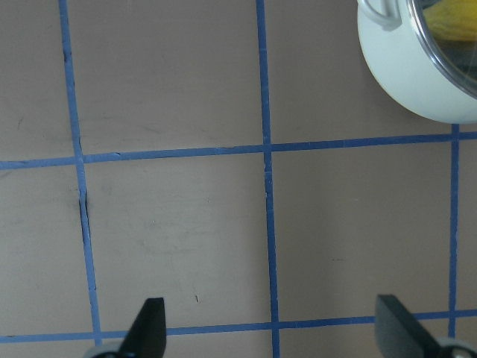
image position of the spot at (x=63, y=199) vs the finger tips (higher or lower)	higher
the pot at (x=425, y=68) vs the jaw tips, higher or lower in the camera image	higher
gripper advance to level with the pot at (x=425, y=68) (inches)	6.5
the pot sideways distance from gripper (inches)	6.1 to the right
